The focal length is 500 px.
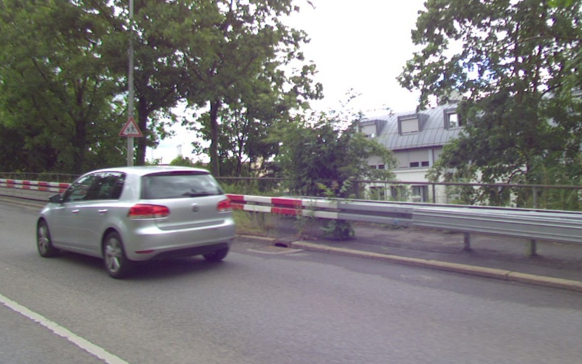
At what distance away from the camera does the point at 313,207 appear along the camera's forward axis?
368 inches

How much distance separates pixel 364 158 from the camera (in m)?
12.5

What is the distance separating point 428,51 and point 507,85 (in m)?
4.10

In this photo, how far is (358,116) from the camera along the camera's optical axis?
11510mm

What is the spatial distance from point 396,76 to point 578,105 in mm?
7014

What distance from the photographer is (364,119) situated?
11.5m

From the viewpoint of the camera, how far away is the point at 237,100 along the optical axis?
18832 millimetres

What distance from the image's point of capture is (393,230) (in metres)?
9.70

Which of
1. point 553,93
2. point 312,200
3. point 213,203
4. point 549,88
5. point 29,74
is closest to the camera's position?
point 213,203

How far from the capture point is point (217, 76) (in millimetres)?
19197

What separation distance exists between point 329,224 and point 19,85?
22.5 m

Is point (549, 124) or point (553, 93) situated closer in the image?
point (553, 93)

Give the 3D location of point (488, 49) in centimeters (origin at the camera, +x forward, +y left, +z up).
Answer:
(1792, -746, 486)

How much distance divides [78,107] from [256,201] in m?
25.0

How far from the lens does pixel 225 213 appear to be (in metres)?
5.87

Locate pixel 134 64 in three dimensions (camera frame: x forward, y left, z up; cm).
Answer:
(2076, 632, 466)

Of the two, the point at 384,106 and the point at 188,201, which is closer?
the point at 188,201

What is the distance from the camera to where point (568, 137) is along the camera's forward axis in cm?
1963

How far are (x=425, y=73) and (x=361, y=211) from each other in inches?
524

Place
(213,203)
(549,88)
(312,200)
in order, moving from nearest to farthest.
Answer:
(213,203)
(312,200)
(549,88)

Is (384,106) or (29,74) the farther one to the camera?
(29,74)

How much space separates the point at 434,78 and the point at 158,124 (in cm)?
1934

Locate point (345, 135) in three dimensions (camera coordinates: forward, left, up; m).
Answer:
(12.31, -1.38, 1.14)
